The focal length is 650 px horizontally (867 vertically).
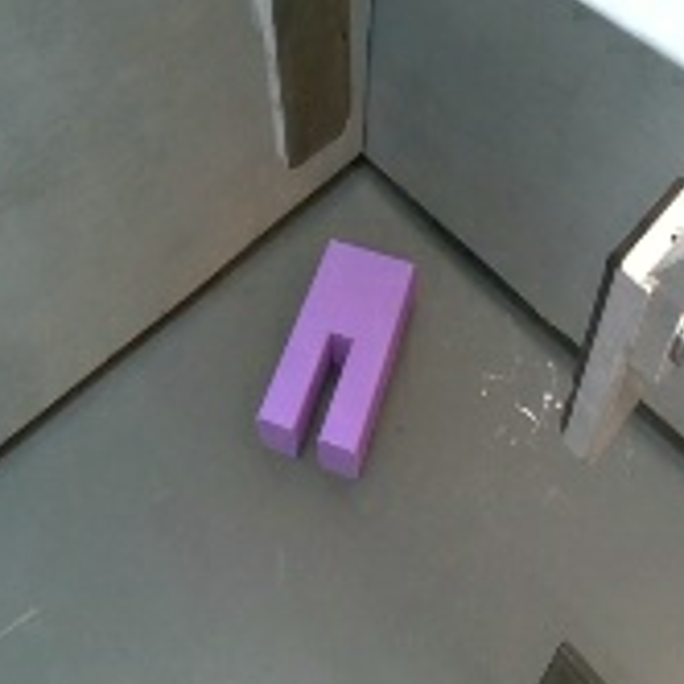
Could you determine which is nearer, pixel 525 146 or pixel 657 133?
pixel 657 133

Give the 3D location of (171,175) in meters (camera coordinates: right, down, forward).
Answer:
(-0.095, -0.070, 0.376)

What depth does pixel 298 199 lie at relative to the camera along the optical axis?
0.414 meters

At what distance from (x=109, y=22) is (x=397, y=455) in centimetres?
23.1

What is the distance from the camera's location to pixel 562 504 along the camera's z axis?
30.9cm

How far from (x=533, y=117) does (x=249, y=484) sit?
0.220 m

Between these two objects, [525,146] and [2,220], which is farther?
[525,146]

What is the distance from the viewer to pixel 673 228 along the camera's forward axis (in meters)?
0.110

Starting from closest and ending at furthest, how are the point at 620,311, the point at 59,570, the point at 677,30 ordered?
the point at 677,30
the point at 620,311
the point at 59,570

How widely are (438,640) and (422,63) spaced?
26.7 centimetres

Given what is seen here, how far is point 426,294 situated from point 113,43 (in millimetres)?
199

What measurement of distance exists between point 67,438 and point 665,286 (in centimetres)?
31.6

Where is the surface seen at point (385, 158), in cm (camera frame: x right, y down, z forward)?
(2.9, -8.9, 42.6)

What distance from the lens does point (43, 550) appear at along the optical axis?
1.037ft

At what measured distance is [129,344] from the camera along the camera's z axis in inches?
14.80

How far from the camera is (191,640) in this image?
289 millimetres

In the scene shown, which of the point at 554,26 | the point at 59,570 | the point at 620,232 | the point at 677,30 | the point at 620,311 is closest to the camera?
the point at 677,30

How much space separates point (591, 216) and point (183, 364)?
9.15 inches

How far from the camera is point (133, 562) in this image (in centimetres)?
31.0

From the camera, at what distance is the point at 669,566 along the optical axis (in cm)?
28.9

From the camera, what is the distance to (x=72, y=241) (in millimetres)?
353

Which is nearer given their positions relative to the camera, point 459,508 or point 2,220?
point 459,508

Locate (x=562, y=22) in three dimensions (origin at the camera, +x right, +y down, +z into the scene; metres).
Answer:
(0.124, -0.135, 0.360)
